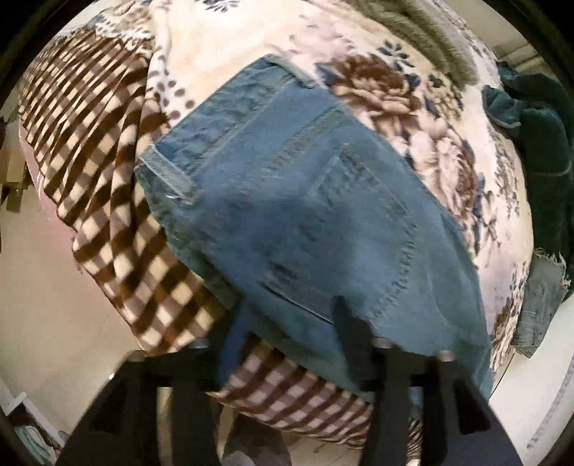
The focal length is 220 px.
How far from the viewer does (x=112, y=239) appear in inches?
5.60

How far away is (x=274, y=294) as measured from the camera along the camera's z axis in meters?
0.163

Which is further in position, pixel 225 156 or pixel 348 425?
pixel 348 425

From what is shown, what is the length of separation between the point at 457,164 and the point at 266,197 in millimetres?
326

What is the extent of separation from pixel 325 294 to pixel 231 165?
0.416 feet

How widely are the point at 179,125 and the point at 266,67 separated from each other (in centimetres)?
9.3

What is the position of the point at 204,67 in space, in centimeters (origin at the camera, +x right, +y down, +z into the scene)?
(-8.7, -18.4, 16.3)

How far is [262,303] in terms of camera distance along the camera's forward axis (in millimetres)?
159

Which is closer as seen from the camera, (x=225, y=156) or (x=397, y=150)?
(x=225, y=156)

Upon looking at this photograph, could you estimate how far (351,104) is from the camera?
209 millimetres

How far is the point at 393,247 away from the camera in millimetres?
208

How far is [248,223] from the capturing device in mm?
154

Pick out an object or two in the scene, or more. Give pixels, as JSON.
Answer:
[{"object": "dark green garment", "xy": [531, 118]}]

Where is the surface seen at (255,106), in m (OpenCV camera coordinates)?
(-0.026, -0.111, 0.152)

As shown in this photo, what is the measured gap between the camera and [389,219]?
0.681 ft

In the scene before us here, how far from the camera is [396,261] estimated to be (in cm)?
20.8

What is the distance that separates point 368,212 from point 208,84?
0.205m
